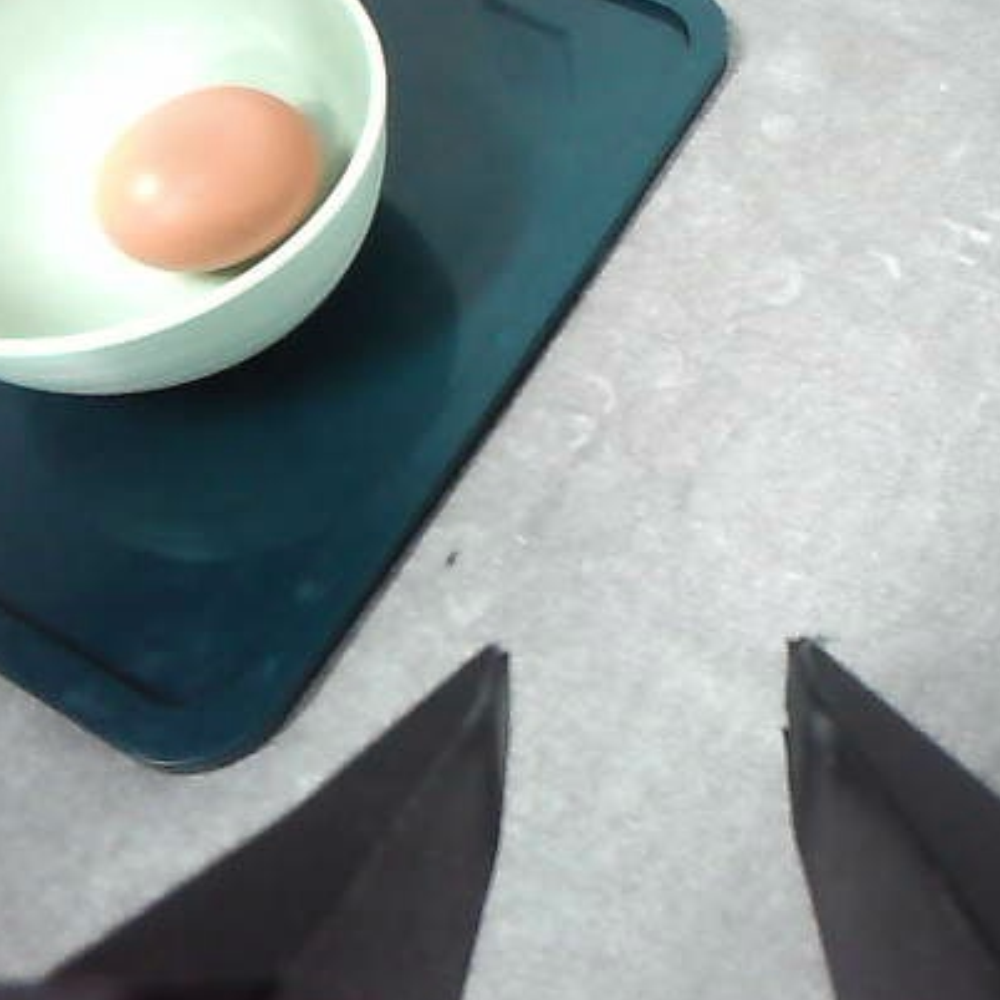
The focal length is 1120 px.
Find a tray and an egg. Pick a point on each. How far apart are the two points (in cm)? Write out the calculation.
Tray: pixel (160, 560), depth: about 27.2 cm
Egg: pixel (210, 177), depth: about 27.5 cm
Difference across the image: about 9.3 cm
Depth difference = 27.5 - 27.2 = 0.3 cm
Straight-line distance = sqrt(difference across the image^2 + depth difference^2) = sqrt(9.3^2 + 0.3^2) = 9.3 cm
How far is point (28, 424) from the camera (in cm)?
29.1
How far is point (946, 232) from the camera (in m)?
0.318
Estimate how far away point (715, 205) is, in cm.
32.4
